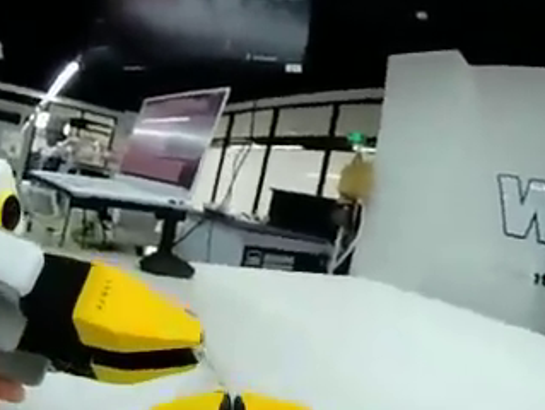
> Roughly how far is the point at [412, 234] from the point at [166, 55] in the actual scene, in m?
Around 2.487m.
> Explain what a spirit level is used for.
A spirit level is used to check whether a surface is perfectly horizontal or vertical.
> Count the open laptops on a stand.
One
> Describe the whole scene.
A gripper with yellow and black jaws reaches over a white surface in an office or lab. An open laptop sits on a raised stand, with a dark monitor and a row of windows or glass panels behind it. On the right is a large pale panel or box with part of a big outlined letter on it.
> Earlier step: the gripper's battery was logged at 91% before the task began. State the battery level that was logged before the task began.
91%
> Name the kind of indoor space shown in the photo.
An office or lab
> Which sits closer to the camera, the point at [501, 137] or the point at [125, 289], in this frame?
The point at [125, 289].
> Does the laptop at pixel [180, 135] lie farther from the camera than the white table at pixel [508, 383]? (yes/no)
Yes.
